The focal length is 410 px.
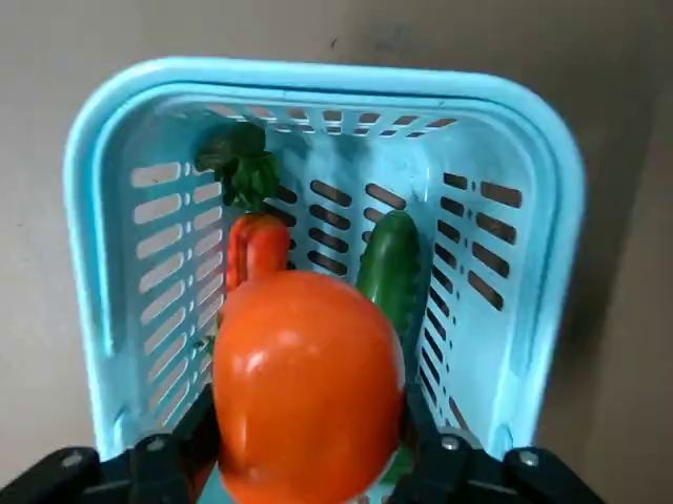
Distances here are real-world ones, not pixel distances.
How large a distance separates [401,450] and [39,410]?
33.8 cm

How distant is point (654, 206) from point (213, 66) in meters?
0.334

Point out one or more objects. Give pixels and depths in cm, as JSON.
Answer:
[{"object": "tomato", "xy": [306, 383], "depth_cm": 12.0}, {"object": "shopping basket", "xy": [541, 158], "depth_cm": 15.7}]

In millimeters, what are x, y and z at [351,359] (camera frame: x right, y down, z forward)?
(4, 32, 123)

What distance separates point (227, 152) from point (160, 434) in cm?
17.7

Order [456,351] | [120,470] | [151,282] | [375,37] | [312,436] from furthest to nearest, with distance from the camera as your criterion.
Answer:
[375,37]
[456,351]
[151,282]
[312,436]
[120,470]

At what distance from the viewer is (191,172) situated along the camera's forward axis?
0.235 metres

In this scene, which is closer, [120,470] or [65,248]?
[120,470]

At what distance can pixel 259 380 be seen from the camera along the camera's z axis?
0.119 m

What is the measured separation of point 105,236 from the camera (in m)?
0.161

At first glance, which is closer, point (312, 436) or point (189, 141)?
point (312, 436)

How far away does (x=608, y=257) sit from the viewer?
322 mm

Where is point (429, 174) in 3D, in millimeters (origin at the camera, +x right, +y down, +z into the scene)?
(67, -58, 296)

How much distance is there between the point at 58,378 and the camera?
1.153 ft

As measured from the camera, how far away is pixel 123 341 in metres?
0.181

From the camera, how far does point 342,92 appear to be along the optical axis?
146 mm

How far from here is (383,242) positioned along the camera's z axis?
28.5 centimetres

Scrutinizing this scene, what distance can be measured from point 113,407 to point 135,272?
6.3 cm
